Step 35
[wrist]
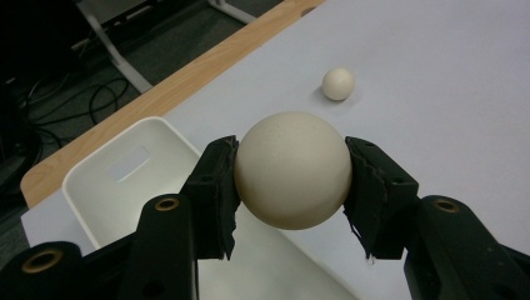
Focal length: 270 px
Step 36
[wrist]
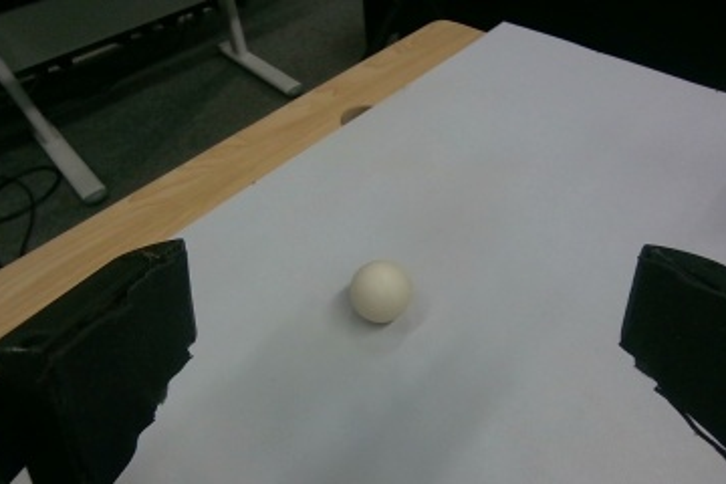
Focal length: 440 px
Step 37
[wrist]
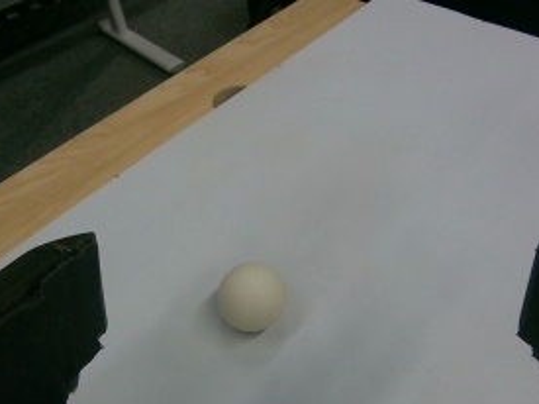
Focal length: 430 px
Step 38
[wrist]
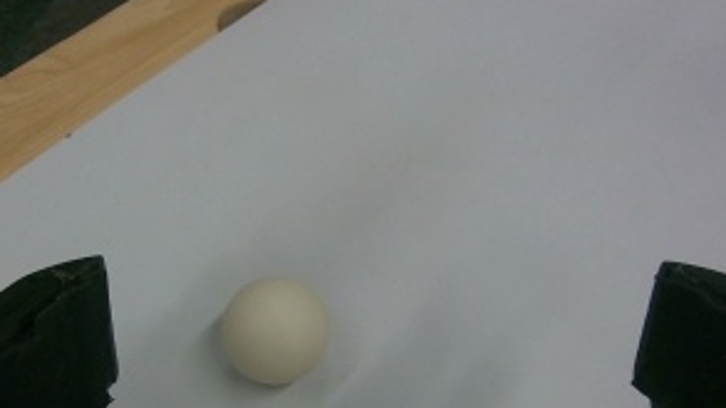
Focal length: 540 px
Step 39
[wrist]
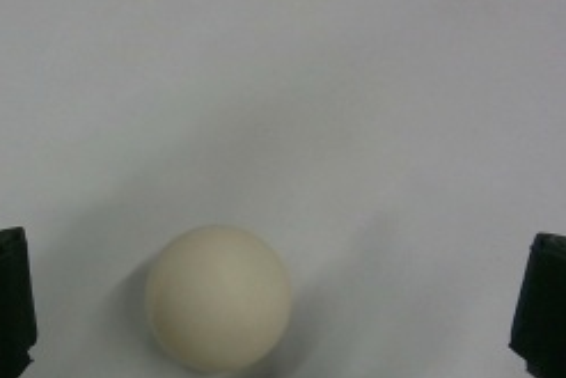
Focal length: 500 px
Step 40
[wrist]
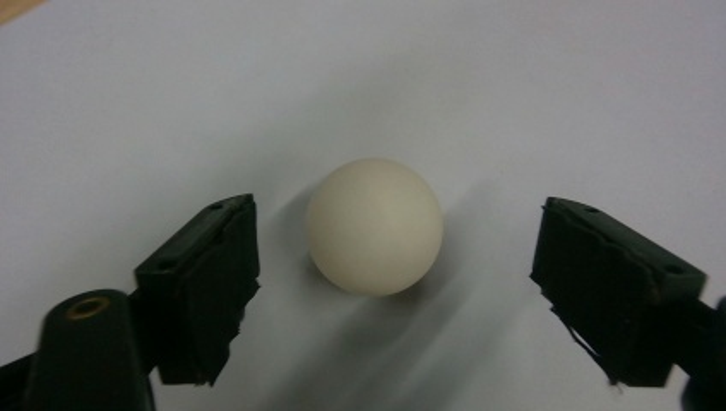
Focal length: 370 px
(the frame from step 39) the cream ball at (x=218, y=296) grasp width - 0.04 m
